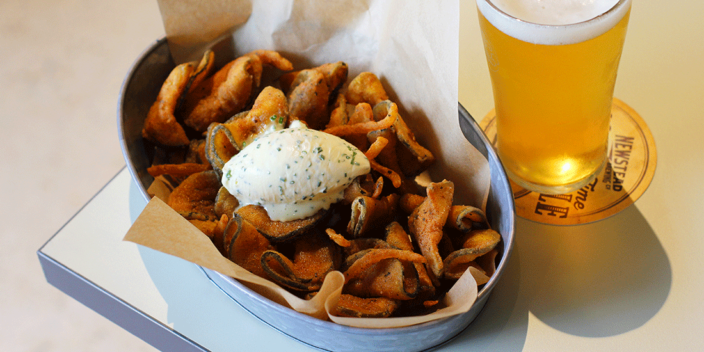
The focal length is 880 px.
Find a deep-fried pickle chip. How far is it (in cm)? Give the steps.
Location: (229, 89)
Opposite edges: (185, 122), (278, 54)
Apparent span = √((278 − 185)² + (122 − 54)²) = 115 px
True span ≈ 6.6 cm
Depth = focal length × true span / apparent span = 880 × 6.6 / 115 = 50.5 cm
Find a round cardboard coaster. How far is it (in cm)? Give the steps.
Location: (606, 184)
Opposite edges: (516, 212), (654, 148)
Apparent span = √((654 − 516)² + (212 − 148)²) = 152 px
True span ≈ 8.4 cm
Depth = focal length × true span / apparent span = 880 × 8.4 / 152 = 48.6 cm
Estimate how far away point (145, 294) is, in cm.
48.3
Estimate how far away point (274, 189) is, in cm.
44.2
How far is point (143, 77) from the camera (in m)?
0.51
